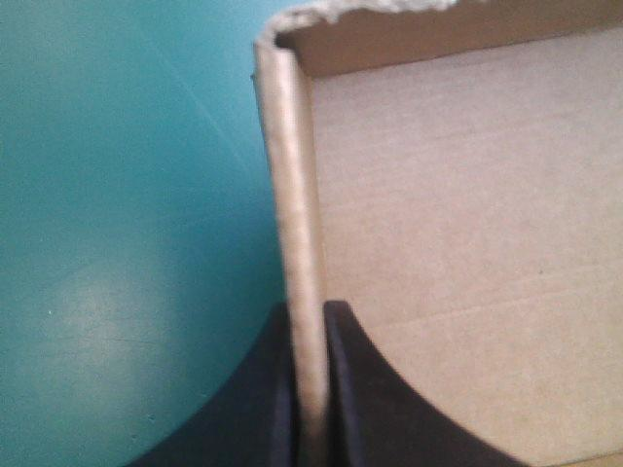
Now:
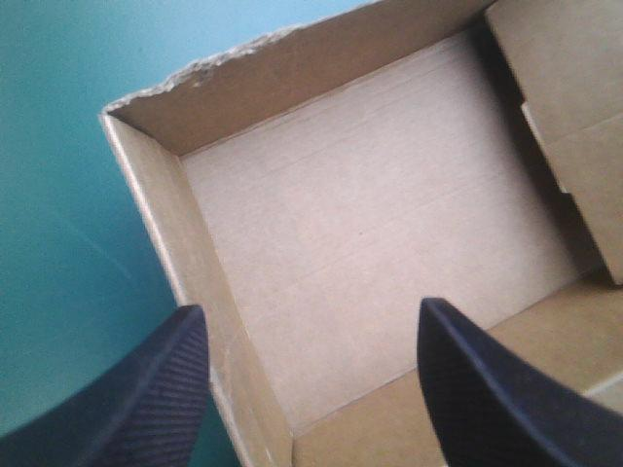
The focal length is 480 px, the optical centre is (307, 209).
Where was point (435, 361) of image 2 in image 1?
on the gripper
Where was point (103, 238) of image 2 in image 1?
[194, 126]
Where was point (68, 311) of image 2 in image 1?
[142, 195]
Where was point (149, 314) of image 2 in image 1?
[225, 221]
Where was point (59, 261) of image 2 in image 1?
[143, 138]
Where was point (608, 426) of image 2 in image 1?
on the gripper
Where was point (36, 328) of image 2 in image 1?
[106, 204]
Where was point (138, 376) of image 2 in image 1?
on the gripper
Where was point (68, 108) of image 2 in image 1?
out of view
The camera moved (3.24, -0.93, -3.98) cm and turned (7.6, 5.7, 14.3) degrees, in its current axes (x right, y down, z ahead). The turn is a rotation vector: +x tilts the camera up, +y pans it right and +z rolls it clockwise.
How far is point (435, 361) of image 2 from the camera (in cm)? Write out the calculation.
Match in image 1: it moves with the camera, so can't triangulate
Depth ~ 10.4 cm
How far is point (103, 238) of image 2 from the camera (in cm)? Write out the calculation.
Match in image 1: (194, 126)
Lens distortion: small
With the camera's turn undone = (194, 126) rotated by (-7.6, -5.7, -14.3) degrees = (134, 225)
Parallax in x = 134 - 103 = 31 px
Pixels from centre = 134 - 307 = -173 px
Depth = (focal length * move right - pixels from centre * move ahead) / parallax = (480 * 3.24 - (-173) * (-3.98)) / 31 = (1555.2 - 688.54) / 31 = 866.66 / 31 = 28.0 cm
